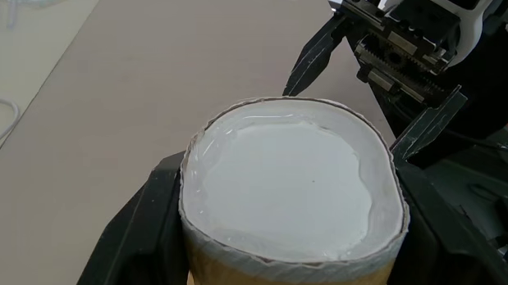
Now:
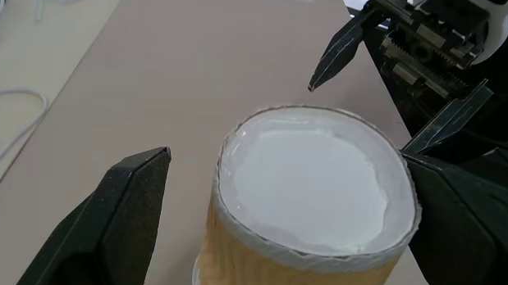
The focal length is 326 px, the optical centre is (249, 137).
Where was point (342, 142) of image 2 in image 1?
moved
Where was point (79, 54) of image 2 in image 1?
[53, 59]
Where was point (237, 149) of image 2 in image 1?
moved
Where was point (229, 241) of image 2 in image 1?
moved
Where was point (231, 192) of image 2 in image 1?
moved
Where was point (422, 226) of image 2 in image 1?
on the gripper
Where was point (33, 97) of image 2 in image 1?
[4, 105]
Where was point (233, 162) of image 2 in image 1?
moved
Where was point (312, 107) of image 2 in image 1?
moved
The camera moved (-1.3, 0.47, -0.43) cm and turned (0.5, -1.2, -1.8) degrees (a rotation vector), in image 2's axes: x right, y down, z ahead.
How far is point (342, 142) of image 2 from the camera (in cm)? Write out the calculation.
Same point in image 1: it moved, so can't triangulate
Depth by eye: about 9.5 cm
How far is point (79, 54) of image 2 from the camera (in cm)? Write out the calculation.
Same point in image 1: (53, 59)
Lens distortion: small
Without the rotation = (53, 59) rotated by (-0.5, 1.2, 1.8) degrees = (65, 57)
Parallax in x = 65 - 79 = -14 px
Pixels from centre = 65 - 249 = -184 px
Depth = (focal length * move right - pixels from centre * move ahead) / parallax = (326 * (-1.3) - (-184) * (-0.43)) / (-14) = (-423.8 - 79.12) / (-14) = -502.92 / (-14) = 35.9 cm
